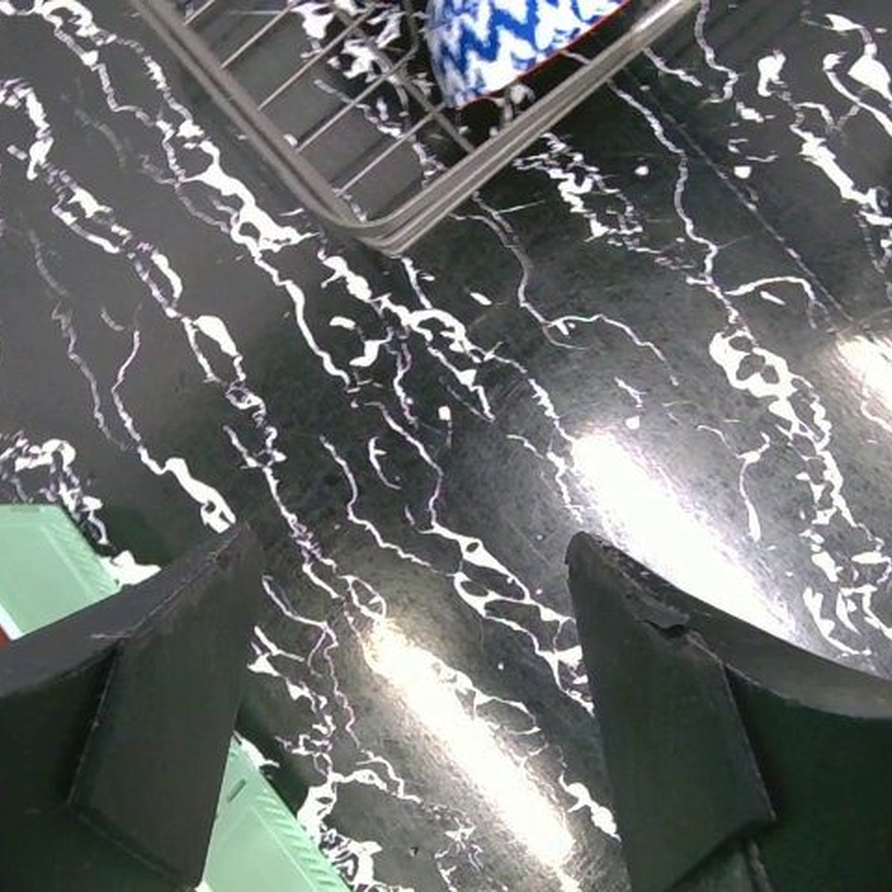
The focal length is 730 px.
depth reading for the patterned bowl @ (x=484, y=41)	27.5 cm
the dark dish rack @ (x=322, y=82) from gripper fingertips	31.1 cm
L/R of the patterned bowl @ (x=484, y=41) w.r.t. gripper	right
